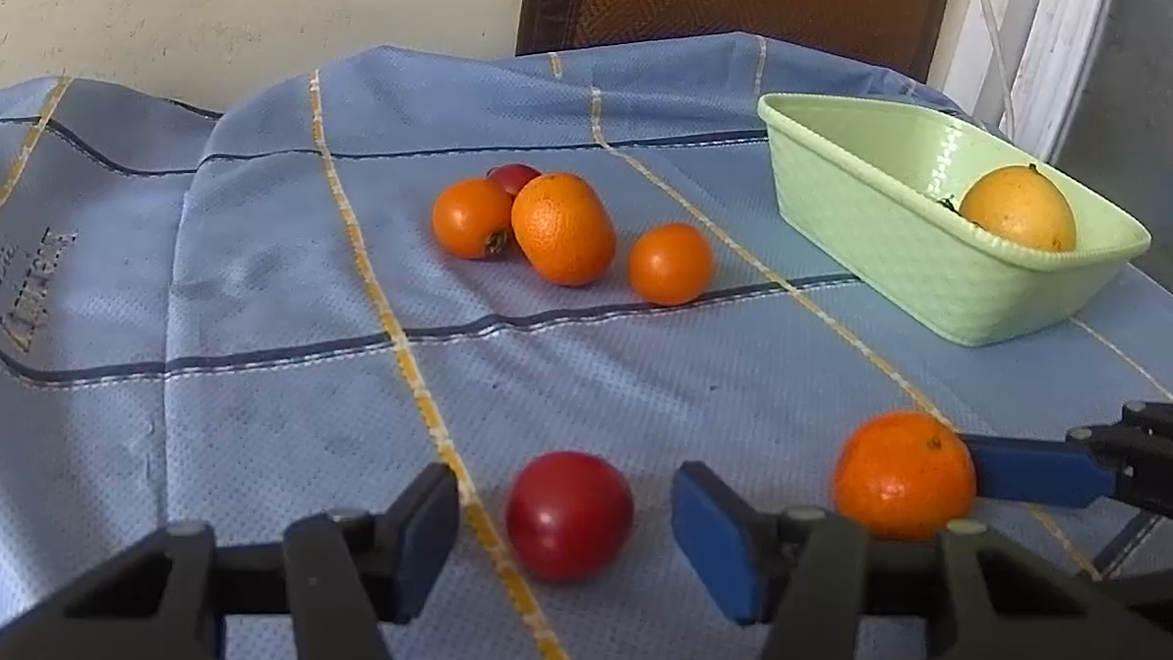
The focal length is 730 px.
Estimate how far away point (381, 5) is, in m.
0.399
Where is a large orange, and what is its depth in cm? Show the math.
Pixel: (565, 234)
Endpoints: (535, 179), (592, 281)
Apparent span = sqrt((592 - 535)^2 + (281 - 179)^2) = 117 px
Real span ≈ 4.0 cm
Depth = focal length * real span / apparent span = 730 * 4.0 / 117 = 25.0 cm
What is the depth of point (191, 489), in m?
0.155
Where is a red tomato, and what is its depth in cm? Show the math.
Pixel: (570, 505)
Endpoints: (504, 516), (632, 516)
Apparent span = 632 - 504 = 128 px
Real span ≈ 2.6 cm
Depth = focal length * real span / apparent span = 730 * 2.6 / 128 = 14.8 cm
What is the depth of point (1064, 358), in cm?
27.1
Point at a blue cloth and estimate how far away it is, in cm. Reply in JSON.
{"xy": [161, 331], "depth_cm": 20.1}
